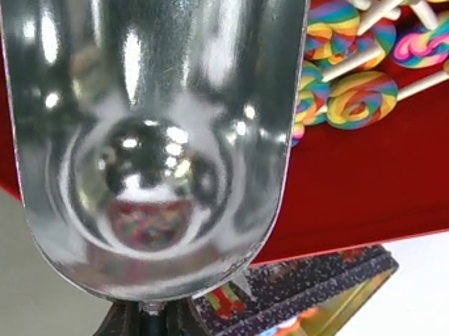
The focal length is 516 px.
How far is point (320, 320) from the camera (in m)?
0.506
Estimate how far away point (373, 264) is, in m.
0.382
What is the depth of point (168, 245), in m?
0.111
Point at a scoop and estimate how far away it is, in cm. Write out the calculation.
Position in the image: (145, 108)
Edges: (13, 122), (293, 98)
Apparent size = sqrt((293 - 13)^2 + (122 - 98)^2) = 281 px
Actual size ≈ 5.9 cm
Distance from the camera = focal length * actual size / apparent size = 516 * 5.9 / 281 = 10.8 cm
